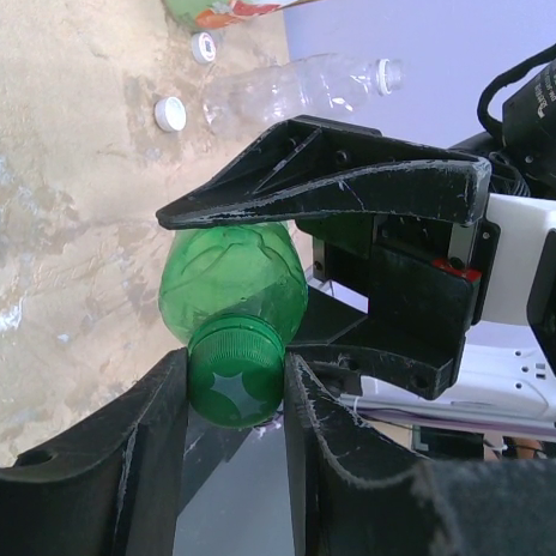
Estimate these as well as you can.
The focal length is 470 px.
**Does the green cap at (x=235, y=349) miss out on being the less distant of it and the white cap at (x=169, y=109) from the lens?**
no

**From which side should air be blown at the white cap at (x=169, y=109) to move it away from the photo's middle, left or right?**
right

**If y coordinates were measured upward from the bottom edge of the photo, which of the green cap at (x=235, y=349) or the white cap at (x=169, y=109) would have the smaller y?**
the green cap

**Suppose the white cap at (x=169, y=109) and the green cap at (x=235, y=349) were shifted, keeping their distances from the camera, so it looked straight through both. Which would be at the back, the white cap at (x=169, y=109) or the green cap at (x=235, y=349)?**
the white cap

